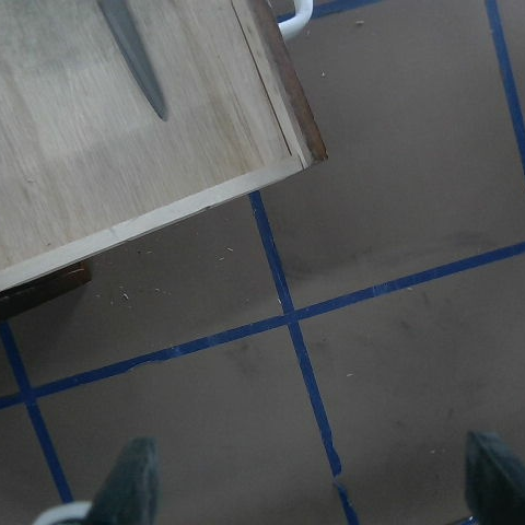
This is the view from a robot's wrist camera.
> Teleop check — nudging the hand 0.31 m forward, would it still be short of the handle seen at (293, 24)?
No
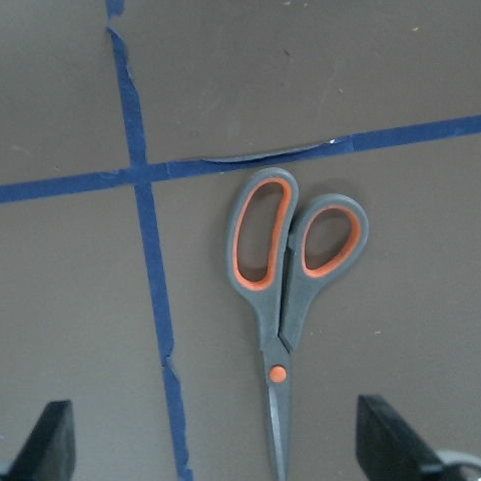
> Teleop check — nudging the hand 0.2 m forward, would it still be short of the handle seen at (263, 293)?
No
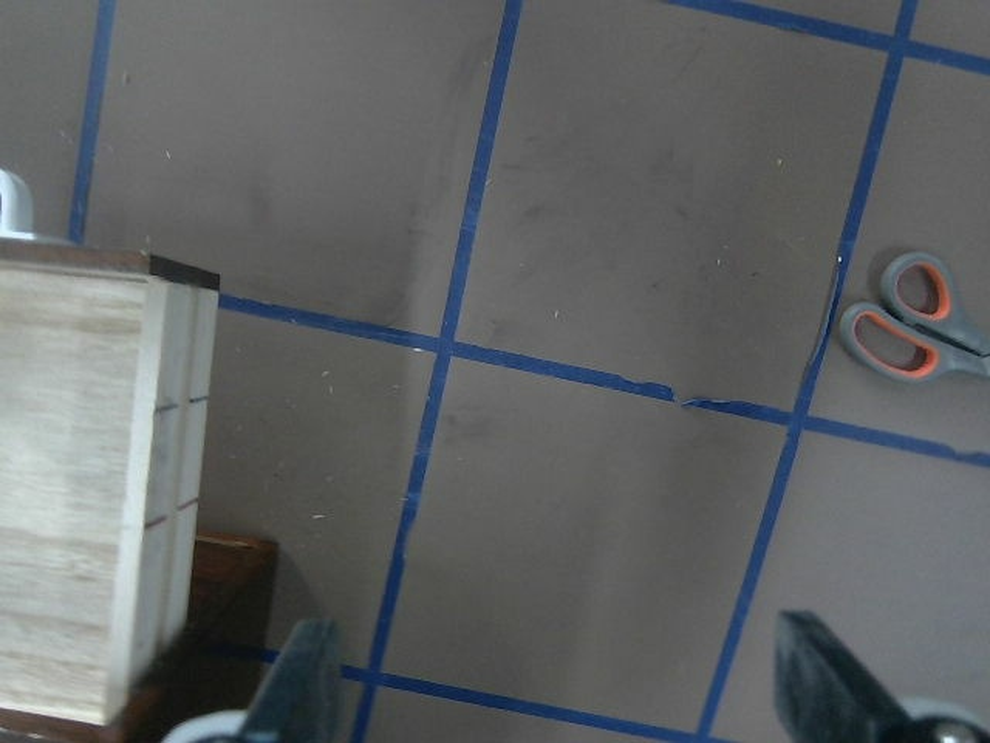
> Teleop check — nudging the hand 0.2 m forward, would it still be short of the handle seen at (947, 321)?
Yes
